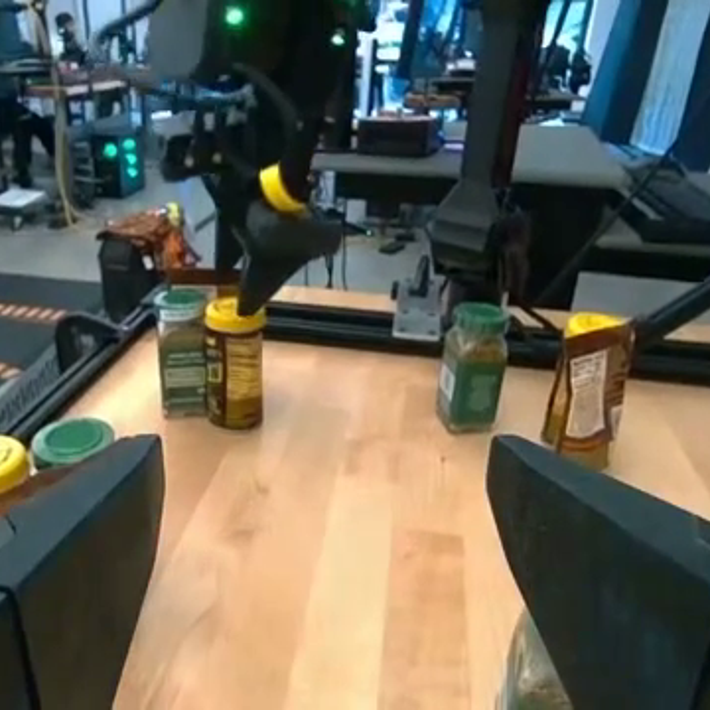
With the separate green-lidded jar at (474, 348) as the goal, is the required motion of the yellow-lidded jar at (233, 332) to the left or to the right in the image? right
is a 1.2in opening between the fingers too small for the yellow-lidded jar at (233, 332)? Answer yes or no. Yes
